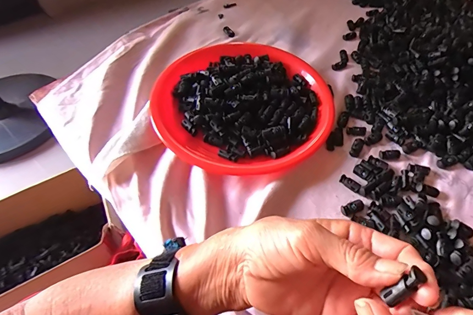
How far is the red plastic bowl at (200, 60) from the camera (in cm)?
49.6
